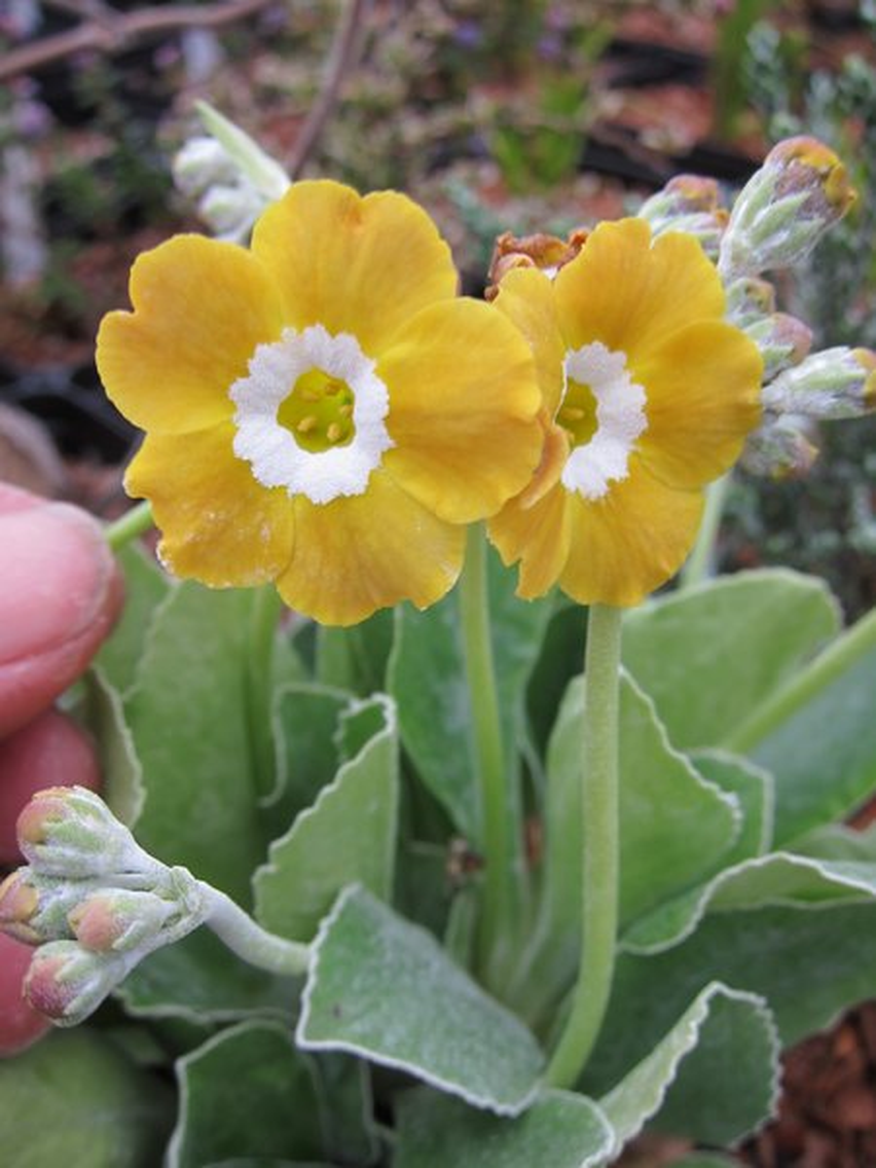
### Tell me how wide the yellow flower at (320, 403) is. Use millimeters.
28 mm

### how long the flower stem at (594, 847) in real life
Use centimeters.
3.7 cm

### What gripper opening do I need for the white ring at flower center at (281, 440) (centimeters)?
1.2 cm

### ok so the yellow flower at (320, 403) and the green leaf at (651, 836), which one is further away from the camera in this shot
the green leaf

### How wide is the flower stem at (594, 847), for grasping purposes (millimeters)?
3 mm

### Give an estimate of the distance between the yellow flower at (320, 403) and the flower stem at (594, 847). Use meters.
0.040 m

